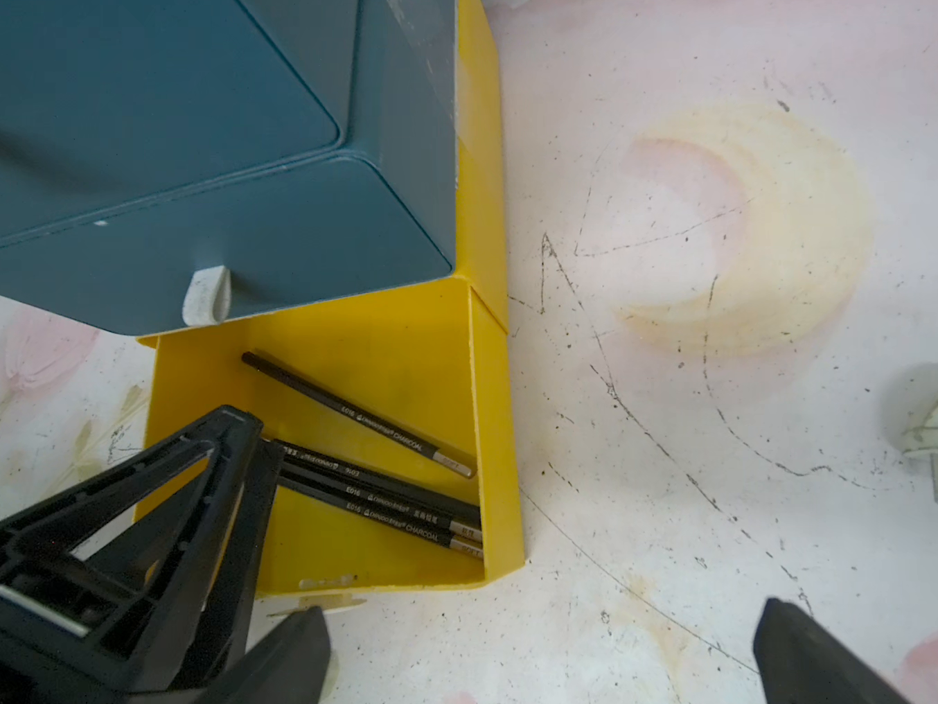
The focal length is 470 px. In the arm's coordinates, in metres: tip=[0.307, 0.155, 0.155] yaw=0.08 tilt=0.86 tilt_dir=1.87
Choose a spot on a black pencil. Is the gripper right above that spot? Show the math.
Black pencil: pixel (301, 455)
Where the gripper would land: (609, 591)
Gap right in the image ≈ -0.175 m
Gap up in the image ≈ 0.064 m
Image right, in the arm's axes = (cos(yaw), sin(yaw)) = (cos(0.08), sin(0.08)) = (0.997, 0.080)
Image up, in the arm's axes = (-sin(yaw), cos(yaw)) = (-0.080, 0.997)
Move = gap right × image right + gap up × image up = -0.175 × (0.997, 0.080) + 0.064 × (-0.080, 0.997) = (-0.180, 0.050) m
Target = tip + move = (0.307, 0.155) + (-0.180, 0.050) = (0.127, 0.205) m
Length of the move = √((-0.180)² + 0.050²) = 0.187 m
Lined up (within 0.02 m)? 0.187 ≥ 0.02, so no
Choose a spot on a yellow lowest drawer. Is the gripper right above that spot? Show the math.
Yellow lowest drawer: pixel (406, 348)
Where the gripper would land: (609, 591)
Gap right in the image ≈ -0.115 m
Gap up in the image ≈ 0.124 m
Image right, in the arm's axes = (cos(yaw), sin(yaw)) = (cos(0.08), sin(0.08)) = (0.997, 0.080)
Image up, in the arm's axes = (-sin(yaw), cos(yaw)) = (-0.080, 0.997)
Move = gap right × image right + gap up × image up = -0.115 × (0.997, 0.080) + 0.124 × (-0.080, 0.997) = (-0.125, 0.114) m
Target = tip + move = (0.307, 0.155) + (-0.125, 0.114) = (0.182, 0.269) m
Length of the move = √((-0.125)² + 0.114²) = 0.169 m
Lined up (within 0.02 m)? 0.169 ≥ 0.02, so no
